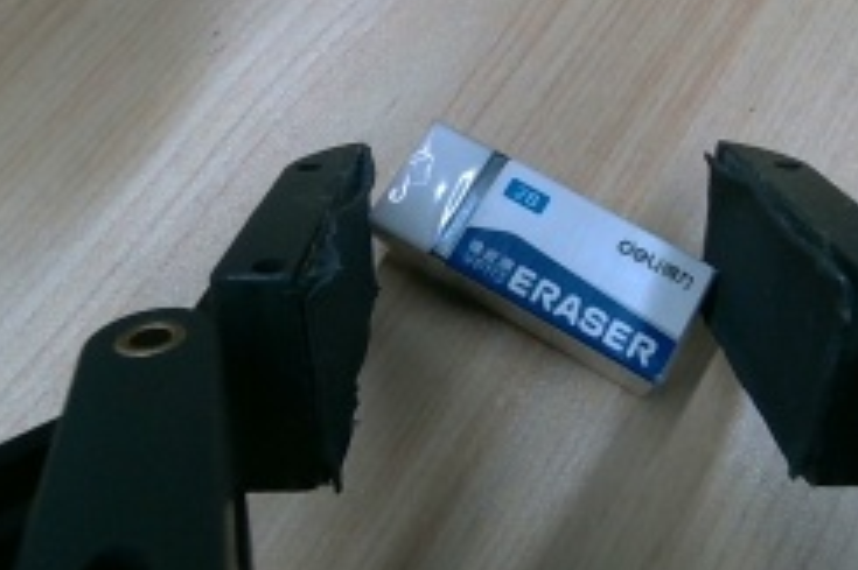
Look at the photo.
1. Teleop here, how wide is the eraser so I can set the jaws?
~18 mm
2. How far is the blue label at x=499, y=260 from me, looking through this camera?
~97 mm
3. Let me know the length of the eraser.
~40 mm
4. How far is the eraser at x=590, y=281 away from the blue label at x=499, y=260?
~12 mm
